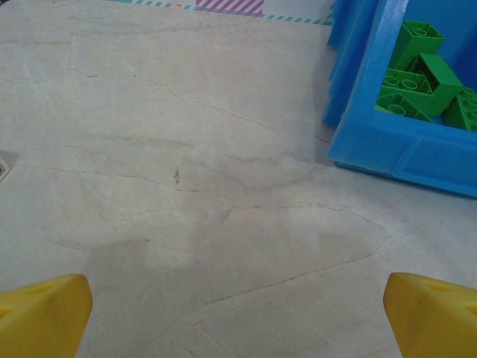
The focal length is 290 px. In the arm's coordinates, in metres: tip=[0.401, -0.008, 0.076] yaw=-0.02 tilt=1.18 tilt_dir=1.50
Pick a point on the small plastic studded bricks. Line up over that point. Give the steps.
Small plastic studded bricks: at (417, 71)
Spot straight below the gripper: (222, 336)
Offset right in the image ~ 0.167 m
Offset up in the image ~ 0.206 m
Image right, in the arm's axes = (cos(yaw), sin(yaw)) = (cos(-0.02), sin(-0.02)) = (1.000, -0.020)
Image up, in the arm's axes = (-sin(yaw), cos(yaw)) = (0.020, 1.000)
Move = offset right * image right + offset up * image up = 0.167 * (1.000, -0.020) + 0.206 * (0.020, 1.000) = (0.171, 0.203) m
Target = tip + move = (0.401, -0.008) + (0.171, 0.203) = (0.572, 0.195) m
Length of the move = sqrt(0.171**2 + 0.203**2) = 0.265 m
Lined up before the move (within 0.02 m)? 0.265 >= 0.02, so no
